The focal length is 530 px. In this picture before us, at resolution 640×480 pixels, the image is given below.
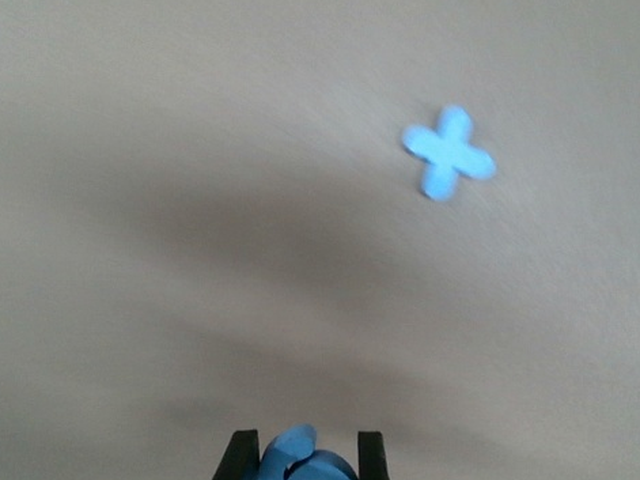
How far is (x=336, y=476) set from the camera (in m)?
0.14

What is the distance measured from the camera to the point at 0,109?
7.25 inches

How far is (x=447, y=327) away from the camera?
18.5 centimetres

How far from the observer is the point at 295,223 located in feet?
0.60

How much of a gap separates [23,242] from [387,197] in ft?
0.42

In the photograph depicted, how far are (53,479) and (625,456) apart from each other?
0.21 metres

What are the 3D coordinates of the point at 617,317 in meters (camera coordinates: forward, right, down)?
(0.183, 0.107, 0.028)

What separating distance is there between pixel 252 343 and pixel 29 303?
81 mm

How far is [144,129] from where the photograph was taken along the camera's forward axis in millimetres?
183

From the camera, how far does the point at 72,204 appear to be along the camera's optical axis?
186mm

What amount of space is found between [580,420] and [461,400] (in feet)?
0.15

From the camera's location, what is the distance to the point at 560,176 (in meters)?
0.18

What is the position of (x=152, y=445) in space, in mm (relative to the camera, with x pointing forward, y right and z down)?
(194, -62, 76)

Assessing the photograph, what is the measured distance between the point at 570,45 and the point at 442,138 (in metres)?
0.05

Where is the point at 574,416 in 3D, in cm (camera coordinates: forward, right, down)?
(18.7, 9.4, 6.5)

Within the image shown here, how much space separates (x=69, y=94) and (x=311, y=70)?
3.23 inches

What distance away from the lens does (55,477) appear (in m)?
0.20

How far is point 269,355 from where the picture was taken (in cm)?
18.9
